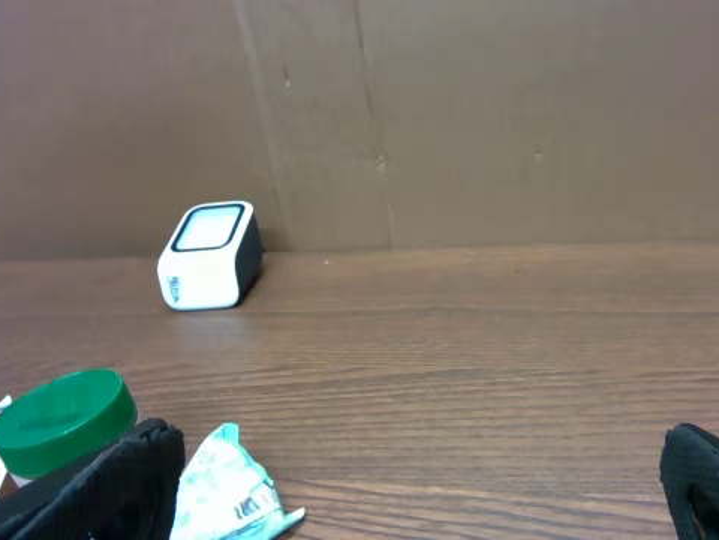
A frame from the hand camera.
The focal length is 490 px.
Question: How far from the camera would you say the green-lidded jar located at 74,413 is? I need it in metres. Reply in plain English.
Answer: The green-lidded jar located at 74,413 sits 0.274 m from the camera.

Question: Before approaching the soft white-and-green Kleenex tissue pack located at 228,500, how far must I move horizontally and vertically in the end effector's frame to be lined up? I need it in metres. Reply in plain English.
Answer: In the gripper frame, pointing the fingers straight at the soft white-and-green Kleenex tissue pack located at 228,500 calls for a shift of 0.117 m to the left and 0.164 m down.

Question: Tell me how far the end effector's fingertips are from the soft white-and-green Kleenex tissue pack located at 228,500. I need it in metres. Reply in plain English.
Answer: Straight-line range from the fingertips to the soft white-and-green Kleenex tissue pack located at 228,500: 0.236 m.

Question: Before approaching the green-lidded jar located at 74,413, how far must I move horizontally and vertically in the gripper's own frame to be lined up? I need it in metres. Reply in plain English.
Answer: The in-plane displacement from the gripper axis to the green-lidded jar located at 74,413 amounts to 0.204 m to the left and 0.118 m down.

